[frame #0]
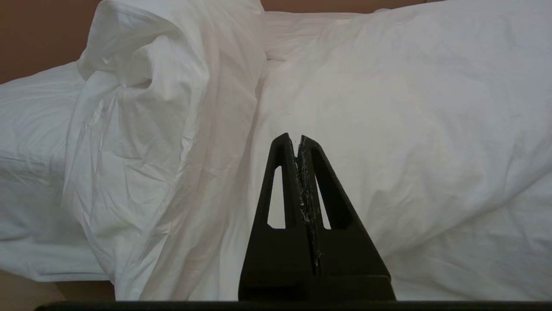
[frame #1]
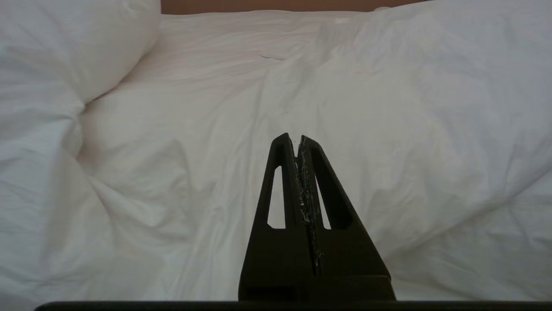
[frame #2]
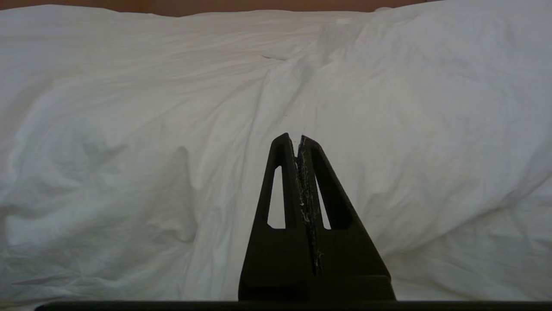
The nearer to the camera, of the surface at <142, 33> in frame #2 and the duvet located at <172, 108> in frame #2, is the duvet located at <172, 108> in frame #2.
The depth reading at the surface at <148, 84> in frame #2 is 0.54 m.
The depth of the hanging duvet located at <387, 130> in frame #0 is 0.35 m.
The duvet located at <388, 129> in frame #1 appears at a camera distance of 0.35 m.
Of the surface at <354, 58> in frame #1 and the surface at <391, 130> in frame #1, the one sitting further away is the surface at <354, 58> in frame #1.
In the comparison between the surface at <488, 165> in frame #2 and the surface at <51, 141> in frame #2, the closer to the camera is the surface at <488, 165> in frame #2.
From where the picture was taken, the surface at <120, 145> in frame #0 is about 0.27 m away.
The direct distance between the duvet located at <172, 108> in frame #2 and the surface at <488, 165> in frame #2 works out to 0.45 m.
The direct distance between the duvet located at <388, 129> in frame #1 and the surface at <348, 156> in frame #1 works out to 0.06 m.
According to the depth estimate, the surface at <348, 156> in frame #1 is 0.33 m from the camera.
